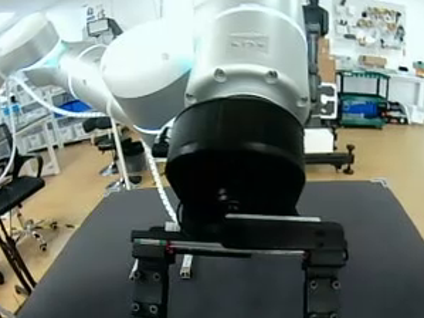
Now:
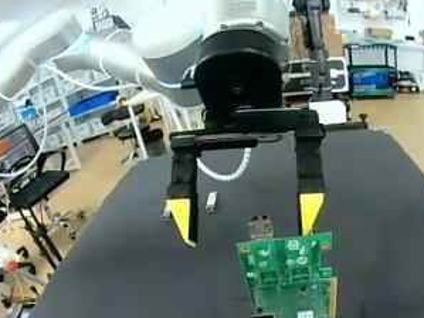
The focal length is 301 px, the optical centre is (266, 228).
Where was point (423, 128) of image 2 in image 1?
[409, 162]
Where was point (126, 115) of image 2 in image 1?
[108, 125]
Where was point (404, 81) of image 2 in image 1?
[393, 112]
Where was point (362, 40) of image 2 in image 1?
[355, 67]
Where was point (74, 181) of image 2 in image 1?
[50, 188]
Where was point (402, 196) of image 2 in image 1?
[402, 273]
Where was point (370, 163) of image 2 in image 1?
[368, 227]
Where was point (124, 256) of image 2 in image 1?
out of view
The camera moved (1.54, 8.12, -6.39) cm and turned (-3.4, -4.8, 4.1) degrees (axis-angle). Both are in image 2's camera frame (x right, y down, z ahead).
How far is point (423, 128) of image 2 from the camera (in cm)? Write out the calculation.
In image 1: (409, 162)
Lens distortion: too large to triangulate
Estimated depth ≈ 246.6 cm
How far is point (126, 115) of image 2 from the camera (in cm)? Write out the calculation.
In image 1: (108, 125)
Lens distortion: too large to triangulate
Estimated depth ≈ 234.1 cm
